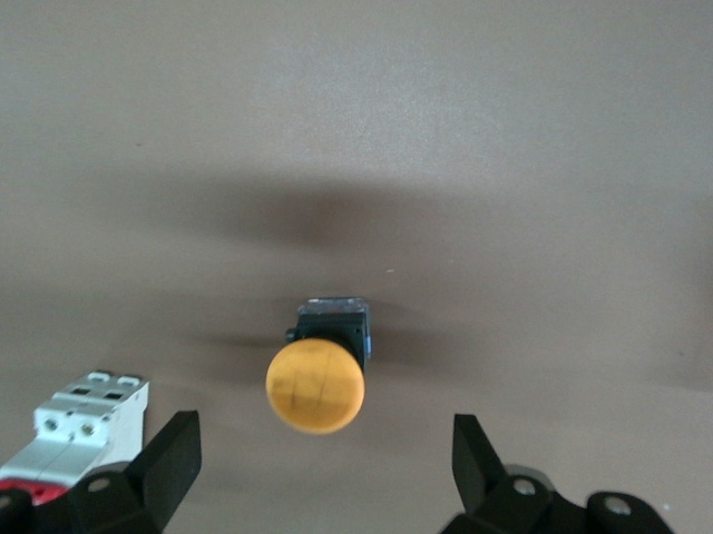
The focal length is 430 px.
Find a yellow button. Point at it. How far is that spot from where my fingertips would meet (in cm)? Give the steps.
Where the fingertips would meet: pixel (330, 425), depth ≈ 16.4 cm
Yellow button: pixel (315, 378), depth ≈ 16.3 cm
Ahead = object depth − fingertip depth = 16.3 − 16.4 = -0.1 cm
Right of the fingertips ≈ -0.6 cm
Down from the fingertips ≈ -1.8 cm
Distance = √(ahead² + right² + down²) = √((-0.1)² + (-0.6)² + (-1.8)²) = 1.9 cm
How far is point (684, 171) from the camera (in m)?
0.228
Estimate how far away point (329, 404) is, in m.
0.164
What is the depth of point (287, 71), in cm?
21.5
